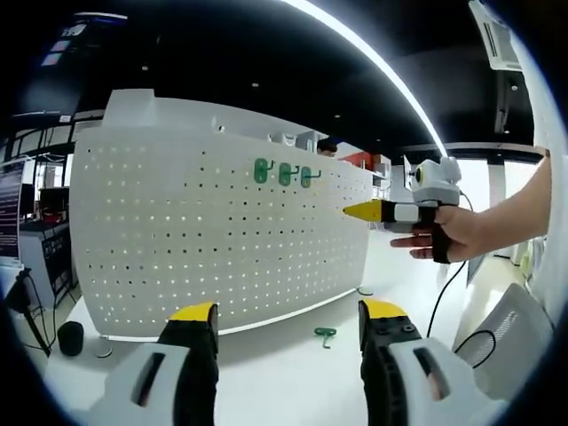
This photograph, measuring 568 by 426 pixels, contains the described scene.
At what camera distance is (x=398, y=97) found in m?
2.27

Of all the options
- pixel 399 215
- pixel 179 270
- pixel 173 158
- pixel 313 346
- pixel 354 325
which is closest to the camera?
pixel 399 215

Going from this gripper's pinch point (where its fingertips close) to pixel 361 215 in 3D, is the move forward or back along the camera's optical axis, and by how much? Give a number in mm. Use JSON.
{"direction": "forward", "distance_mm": 89}

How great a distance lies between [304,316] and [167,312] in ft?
0.99

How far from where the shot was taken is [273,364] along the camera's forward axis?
24.0cm

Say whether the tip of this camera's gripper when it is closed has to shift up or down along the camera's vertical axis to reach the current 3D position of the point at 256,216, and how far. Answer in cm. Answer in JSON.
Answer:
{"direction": "up", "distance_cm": 5.0}

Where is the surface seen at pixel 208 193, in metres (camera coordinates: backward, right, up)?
(-0.276, -0.123, 0.037)

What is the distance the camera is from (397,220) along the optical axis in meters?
0.20

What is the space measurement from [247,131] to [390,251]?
2677 millimetres

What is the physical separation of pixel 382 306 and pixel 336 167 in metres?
0.39

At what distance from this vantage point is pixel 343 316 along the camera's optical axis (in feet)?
1.30

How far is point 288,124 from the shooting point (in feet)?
10.46

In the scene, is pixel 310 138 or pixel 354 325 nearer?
pixel 354 325

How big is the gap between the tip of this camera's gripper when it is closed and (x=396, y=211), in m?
0.17

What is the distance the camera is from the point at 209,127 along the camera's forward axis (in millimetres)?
2424

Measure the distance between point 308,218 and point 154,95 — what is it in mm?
3141

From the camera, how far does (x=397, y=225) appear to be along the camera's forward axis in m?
0.23

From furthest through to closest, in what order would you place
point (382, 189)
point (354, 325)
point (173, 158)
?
point (382, 189) → point (354, 325) → point (173, 158)

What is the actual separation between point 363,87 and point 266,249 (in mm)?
3050

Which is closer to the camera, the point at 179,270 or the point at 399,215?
the point at 399,215

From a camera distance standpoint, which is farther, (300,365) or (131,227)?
(300,365)

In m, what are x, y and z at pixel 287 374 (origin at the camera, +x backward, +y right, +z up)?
(-0.219, 0.001, -0.248)

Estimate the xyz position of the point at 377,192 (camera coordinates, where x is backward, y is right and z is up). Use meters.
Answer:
(-4.000, 2.125, 0.573)

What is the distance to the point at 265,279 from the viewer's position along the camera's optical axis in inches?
13.81

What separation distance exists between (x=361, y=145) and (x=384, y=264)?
4091 mm

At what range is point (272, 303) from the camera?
365 millimetres

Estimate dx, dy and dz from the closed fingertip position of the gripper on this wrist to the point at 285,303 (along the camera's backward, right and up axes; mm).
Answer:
(-261, 0, -143)
